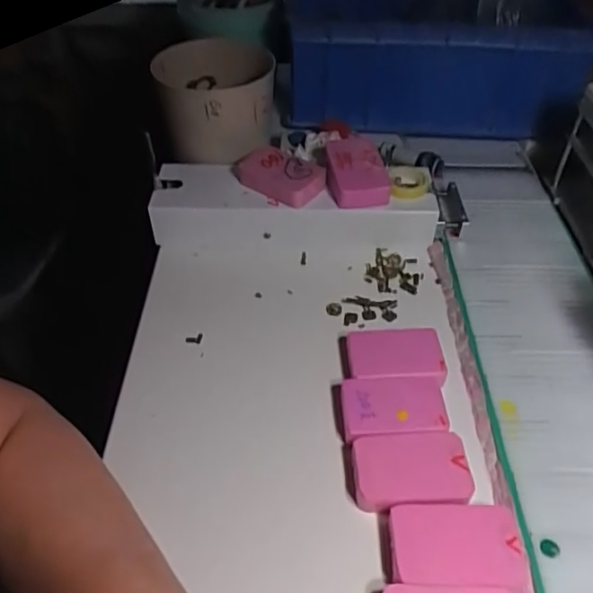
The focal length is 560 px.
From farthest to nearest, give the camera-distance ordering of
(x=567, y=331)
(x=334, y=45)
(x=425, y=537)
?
1. (x=334, y=45)
2. (x=567, y=331)
3. (x=425, y=537)

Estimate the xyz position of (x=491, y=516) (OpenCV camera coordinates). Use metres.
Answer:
(0.114, 0.128, 0.329)

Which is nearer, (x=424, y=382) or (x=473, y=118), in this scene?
(x=424, y=382)

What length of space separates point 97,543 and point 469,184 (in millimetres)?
495

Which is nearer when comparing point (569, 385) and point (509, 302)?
point (569, 385)

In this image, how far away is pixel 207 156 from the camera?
1.824 ft

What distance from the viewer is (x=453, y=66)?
0.62 metres

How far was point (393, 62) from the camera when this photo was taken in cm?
60.5

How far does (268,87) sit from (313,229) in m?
0.15

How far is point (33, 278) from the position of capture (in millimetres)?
888

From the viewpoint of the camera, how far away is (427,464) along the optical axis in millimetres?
352

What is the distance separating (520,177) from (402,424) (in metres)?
0.36

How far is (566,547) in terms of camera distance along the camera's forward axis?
32.6 centimetres

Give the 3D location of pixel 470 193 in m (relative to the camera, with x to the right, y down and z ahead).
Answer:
(0.181, -0.107, 0.587)

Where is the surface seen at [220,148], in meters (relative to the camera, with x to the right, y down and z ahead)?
(-0.073, -0.142, 0.543)

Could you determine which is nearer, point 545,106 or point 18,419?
point 18,419

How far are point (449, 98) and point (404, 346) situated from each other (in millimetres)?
360

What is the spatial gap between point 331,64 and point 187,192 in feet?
0.74

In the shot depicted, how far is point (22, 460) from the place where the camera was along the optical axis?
307mm

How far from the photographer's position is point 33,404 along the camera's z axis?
33.7cm

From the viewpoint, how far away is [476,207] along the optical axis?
0.57 metres

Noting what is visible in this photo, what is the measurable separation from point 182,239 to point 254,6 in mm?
327

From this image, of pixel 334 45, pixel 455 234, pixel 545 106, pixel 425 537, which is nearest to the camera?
pixel 425 537
